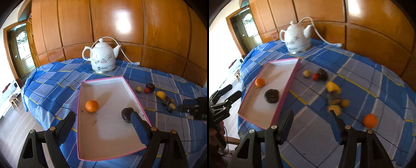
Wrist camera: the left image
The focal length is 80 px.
Question: Please give distance of the dark wrinkled fruit at column 126, row 112 from the white ceramic kettle at column 102, row 58. In mm, please. Roughly is fine.
Answer: 308 millimetres.

Question: Is point column 55, row 31 less than 400 millimetres away from where the picture was taken?
Answer: No.

Question: What distance is the white ceramic kettle at column 102, row 58 from the camera at? In mm, please. Roughly is fine.
Answer: 397 millimetres.

